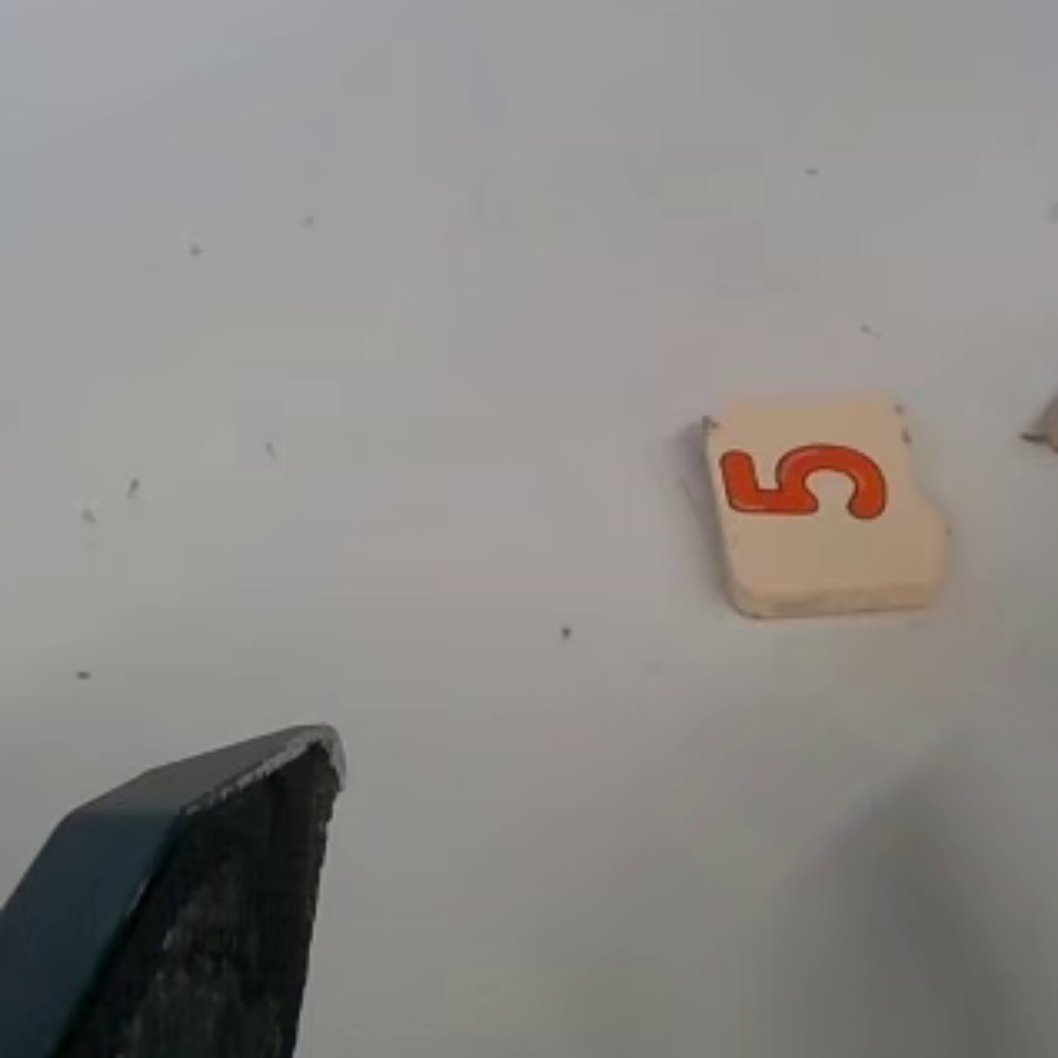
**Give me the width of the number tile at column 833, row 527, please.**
roughly 2.7 cm

